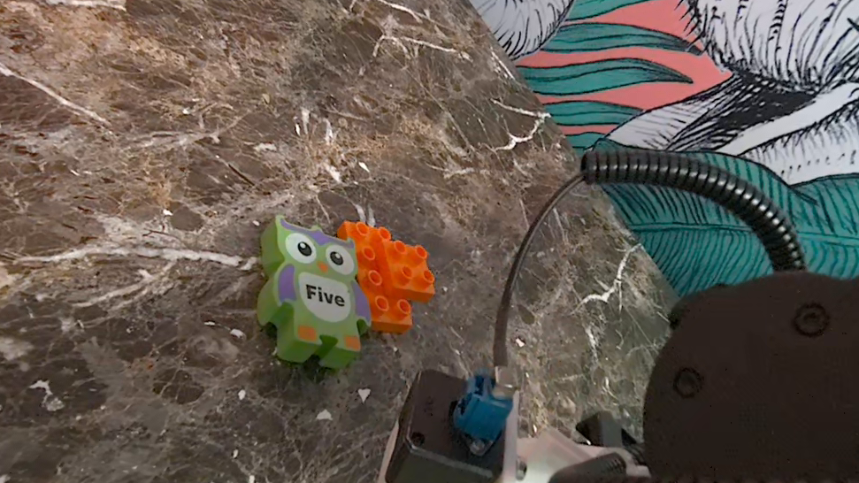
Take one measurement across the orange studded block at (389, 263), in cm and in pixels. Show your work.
Actual size ≈ 6.0 cm
Edges: (375, 227), (413, 324)
Size in pixels = sqrt((413 - 375)^2 + (324 - 227)^2) = 104 px
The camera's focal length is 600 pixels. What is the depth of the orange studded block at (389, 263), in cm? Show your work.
Depth = focal length * actual size / size in pixels = 600 * 6.0 / 104 = 34.6 cm
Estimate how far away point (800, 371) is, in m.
0.12
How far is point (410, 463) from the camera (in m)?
0.18
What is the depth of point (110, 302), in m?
0.24
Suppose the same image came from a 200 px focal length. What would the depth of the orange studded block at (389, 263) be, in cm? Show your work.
Depth = focal length * actual size / size in pixels = 200 * 6.0 / 104 = 11.5 cm
